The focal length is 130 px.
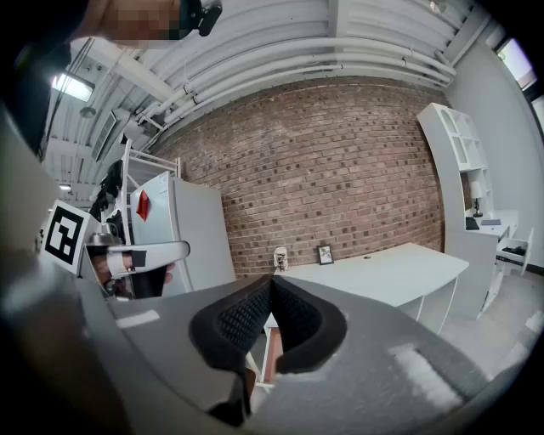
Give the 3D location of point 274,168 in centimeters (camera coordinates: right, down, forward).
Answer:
(2.1, -36.8, 101.5)

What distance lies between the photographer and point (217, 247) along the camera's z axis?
2.895ft

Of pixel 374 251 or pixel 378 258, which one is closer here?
pixel 378 258

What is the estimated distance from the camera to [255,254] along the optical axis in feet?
3.51

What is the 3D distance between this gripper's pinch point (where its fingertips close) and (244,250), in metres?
1.05

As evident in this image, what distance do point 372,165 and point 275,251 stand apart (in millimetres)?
1036

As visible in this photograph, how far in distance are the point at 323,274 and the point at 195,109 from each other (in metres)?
1.89

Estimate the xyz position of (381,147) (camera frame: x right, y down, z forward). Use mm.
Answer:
(918, -559, 817)

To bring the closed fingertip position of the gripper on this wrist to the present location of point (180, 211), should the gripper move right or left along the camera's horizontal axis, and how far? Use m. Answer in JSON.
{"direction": "left", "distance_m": 0.501}

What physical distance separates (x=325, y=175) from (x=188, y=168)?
4.482ft

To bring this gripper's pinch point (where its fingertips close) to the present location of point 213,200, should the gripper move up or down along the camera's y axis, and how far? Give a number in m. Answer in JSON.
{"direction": "up", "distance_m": 0.158}

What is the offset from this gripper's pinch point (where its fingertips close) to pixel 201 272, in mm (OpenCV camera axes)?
(-425, 303, 572)

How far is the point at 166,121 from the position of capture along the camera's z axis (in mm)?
1009

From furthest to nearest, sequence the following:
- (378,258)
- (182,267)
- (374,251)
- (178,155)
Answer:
(178,155) → (374,251) → (378,258) → (182,267)

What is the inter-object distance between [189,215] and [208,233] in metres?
0.20

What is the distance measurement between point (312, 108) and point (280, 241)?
47.59 inches

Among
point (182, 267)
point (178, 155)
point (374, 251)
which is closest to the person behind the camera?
point (182, 267)

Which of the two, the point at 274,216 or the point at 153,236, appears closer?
the point at 153,236

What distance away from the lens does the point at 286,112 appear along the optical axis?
97.7cm

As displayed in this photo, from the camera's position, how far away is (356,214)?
2.918 feet

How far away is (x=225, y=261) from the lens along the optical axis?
95.2cm

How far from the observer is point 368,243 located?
869 millimetres

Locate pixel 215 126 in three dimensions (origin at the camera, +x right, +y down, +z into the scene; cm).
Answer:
(-59.9, -92.1, 113.1)

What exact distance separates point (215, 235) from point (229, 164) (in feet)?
2.13

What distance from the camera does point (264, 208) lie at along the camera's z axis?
1.04 m

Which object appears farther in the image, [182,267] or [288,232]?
[288,232]

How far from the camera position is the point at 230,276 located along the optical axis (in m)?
0.97
